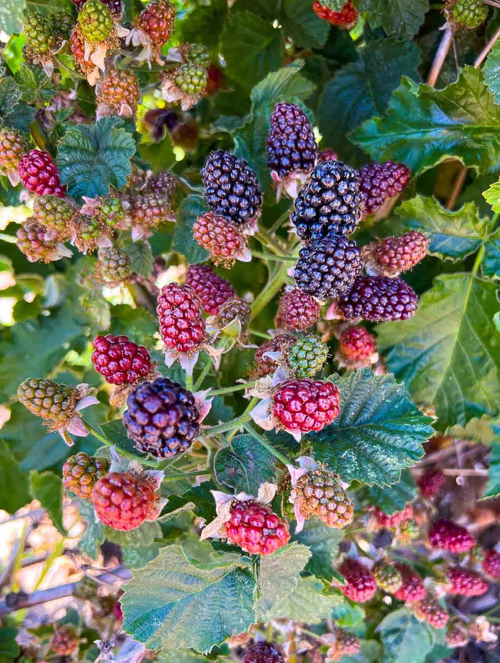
the green leaf seen at (183, 601) vs the spot at pixel (399, 14) nearer - the green leaf seen at (183, 601)
sensor-to-spot at pixel (498, 160) distance - 283 mm
closer: the spot at pixel (183, 525) or the fuzzy green berry seen at (307, 356) - the fuzzy green berry seen at (307, 356)
direct distance the ripe black blackberry seen at (328, 202)–the green stem seen at (266, 444) - 75 mm
depth order the green stem seen at (266, 444) vs the spot at pixel (261, 101) - farther - the spot at pixel (261, 101)
the ripe black blackberry seen at (328, 202) observed depth - 235 mm
